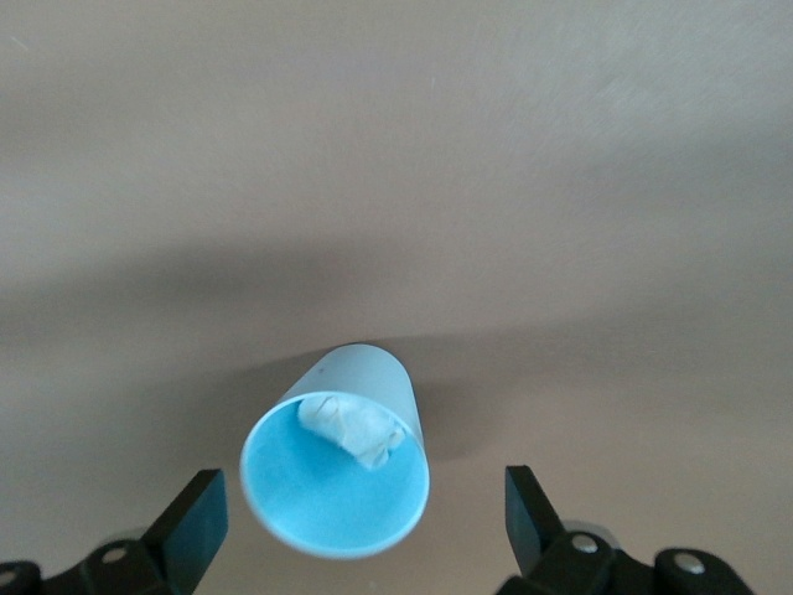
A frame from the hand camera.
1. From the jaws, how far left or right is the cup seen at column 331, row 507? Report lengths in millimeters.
20 millimetres left.
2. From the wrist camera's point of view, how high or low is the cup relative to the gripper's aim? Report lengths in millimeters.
41 millimetres down.
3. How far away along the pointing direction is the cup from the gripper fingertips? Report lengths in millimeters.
50 millimetres.
